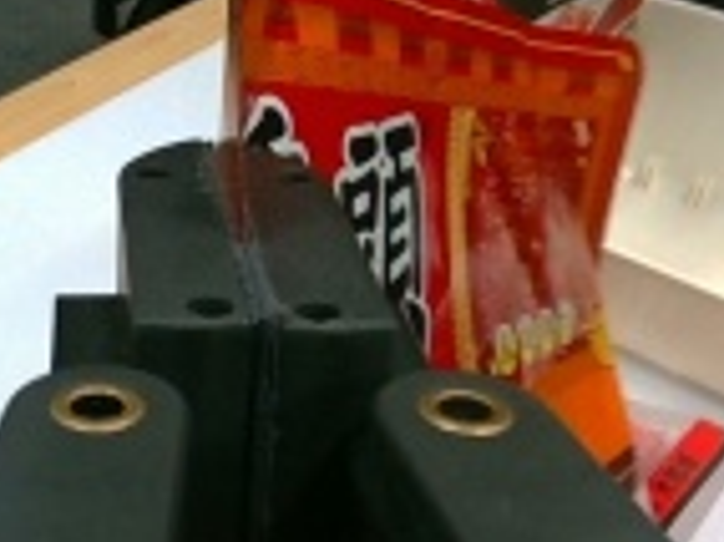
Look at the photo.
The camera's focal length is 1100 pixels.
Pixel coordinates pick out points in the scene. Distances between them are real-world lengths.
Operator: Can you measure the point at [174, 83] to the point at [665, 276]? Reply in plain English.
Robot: approx 31.3 cm
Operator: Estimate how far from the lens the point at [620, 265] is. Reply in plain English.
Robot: Maybe 44.1 cm.
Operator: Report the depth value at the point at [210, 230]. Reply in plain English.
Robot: Estimated at 10.4 cm.
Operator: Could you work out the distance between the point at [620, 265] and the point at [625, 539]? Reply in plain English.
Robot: I get 38.1 cm.
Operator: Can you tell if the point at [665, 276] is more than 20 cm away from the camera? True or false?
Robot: true
